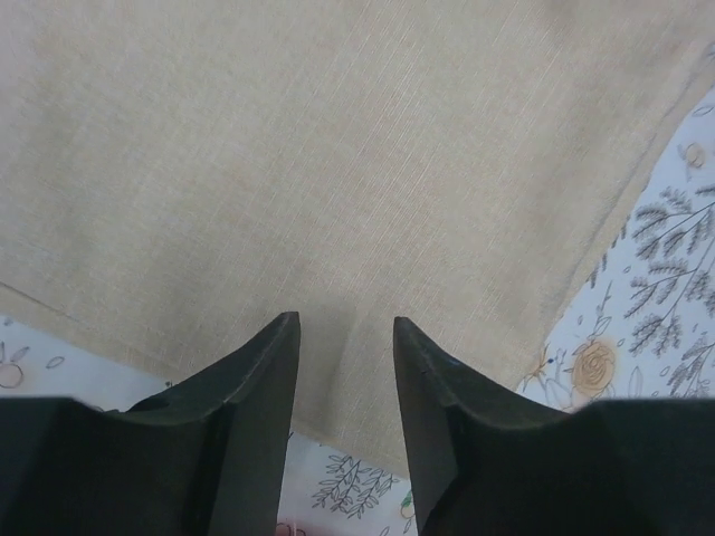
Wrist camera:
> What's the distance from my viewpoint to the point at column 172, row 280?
Close to 160 mm.
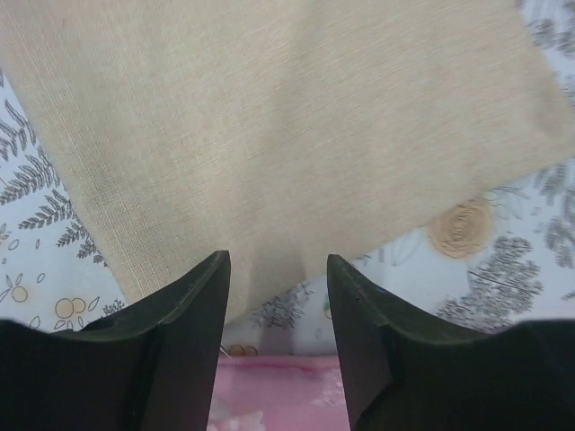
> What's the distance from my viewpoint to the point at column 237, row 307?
Close to 195 mm.
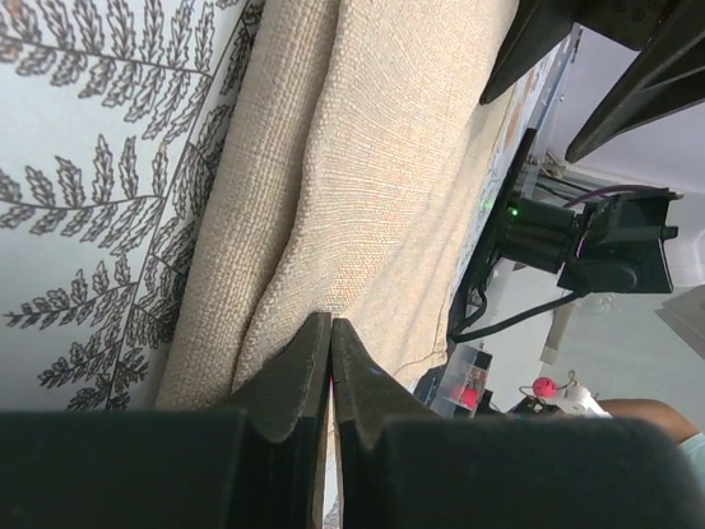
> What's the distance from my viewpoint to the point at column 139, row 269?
Close to 80 mm.
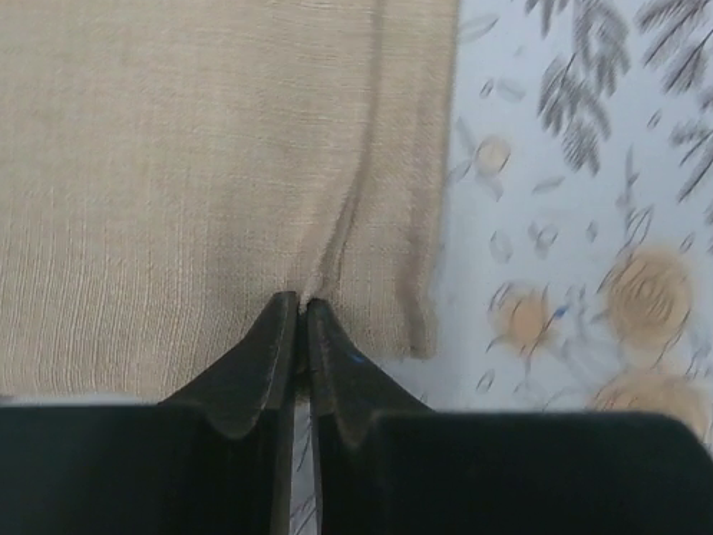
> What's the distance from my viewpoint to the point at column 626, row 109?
Close to 163 mm.
